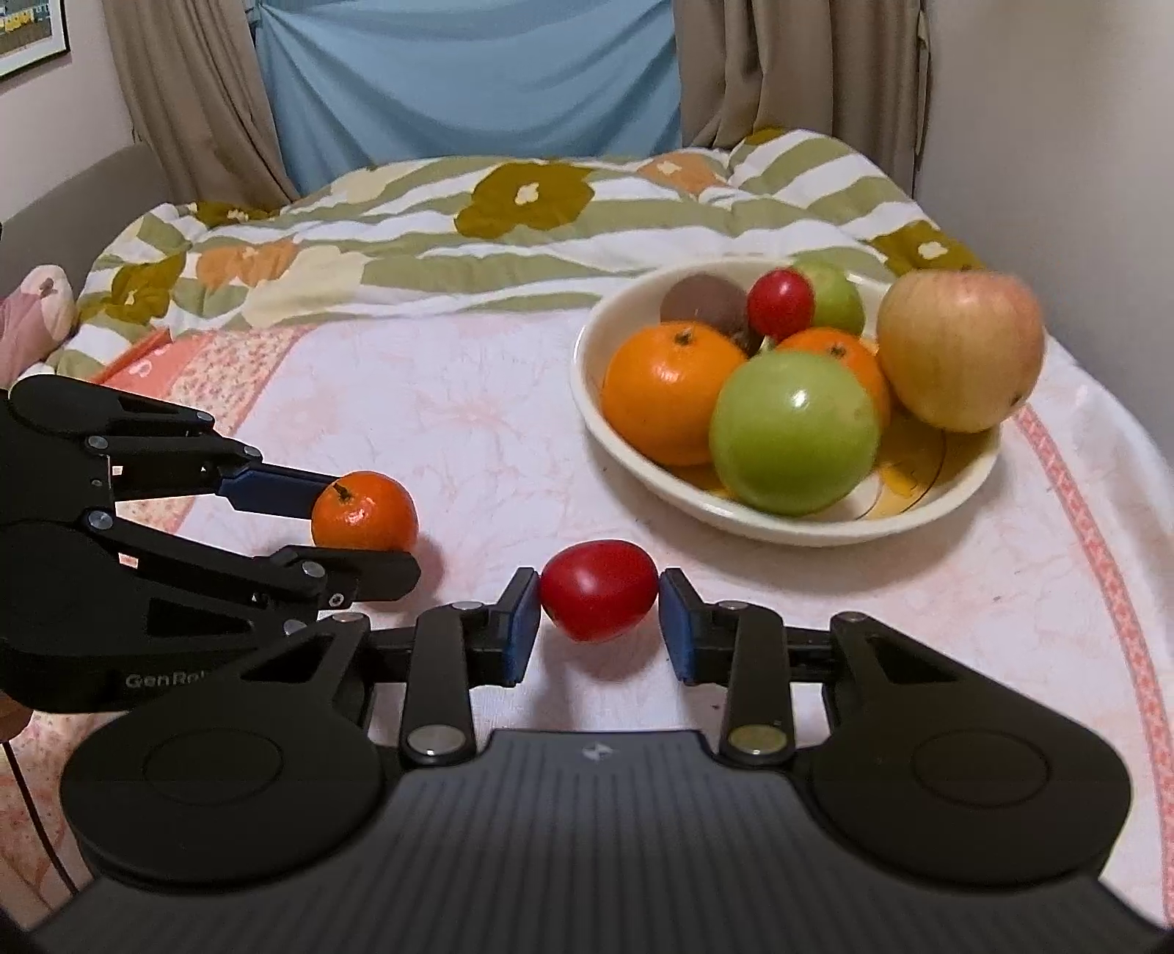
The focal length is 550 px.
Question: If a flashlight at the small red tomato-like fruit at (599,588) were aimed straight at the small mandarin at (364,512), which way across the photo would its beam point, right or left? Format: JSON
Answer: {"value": "left"}

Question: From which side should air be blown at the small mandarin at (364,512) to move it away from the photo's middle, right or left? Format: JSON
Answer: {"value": "right"}

